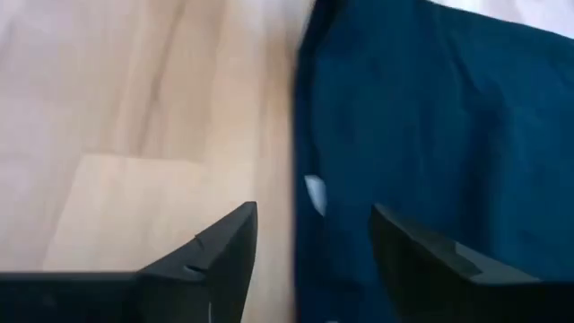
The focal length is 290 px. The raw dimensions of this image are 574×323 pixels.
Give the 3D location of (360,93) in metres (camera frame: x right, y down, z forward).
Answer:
(0.041, -0.040, 0.165)

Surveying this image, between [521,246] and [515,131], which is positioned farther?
[515,131]

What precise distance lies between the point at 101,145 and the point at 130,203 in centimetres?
2.8

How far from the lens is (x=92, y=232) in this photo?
0.102m

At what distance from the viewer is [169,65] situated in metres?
0.143

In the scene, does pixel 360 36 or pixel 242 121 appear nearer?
pixel 242 121

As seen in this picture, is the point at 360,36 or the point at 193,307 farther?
the point at 360,36

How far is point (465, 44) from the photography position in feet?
0.722

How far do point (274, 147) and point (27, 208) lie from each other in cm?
9.5

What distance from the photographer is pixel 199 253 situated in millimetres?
65

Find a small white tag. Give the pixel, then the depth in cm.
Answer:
(313, 194), 12.9 cm

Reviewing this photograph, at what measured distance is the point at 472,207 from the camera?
0.149m

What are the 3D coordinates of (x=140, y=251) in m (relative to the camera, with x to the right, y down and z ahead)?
(-0.053, 0.031, 0.103)

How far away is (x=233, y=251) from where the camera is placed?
0.073m

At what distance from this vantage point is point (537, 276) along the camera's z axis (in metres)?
0.142

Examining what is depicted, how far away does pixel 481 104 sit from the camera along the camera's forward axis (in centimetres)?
18.9

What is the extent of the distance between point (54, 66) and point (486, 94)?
24.8 centimetres

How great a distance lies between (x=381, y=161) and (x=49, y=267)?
141 mm
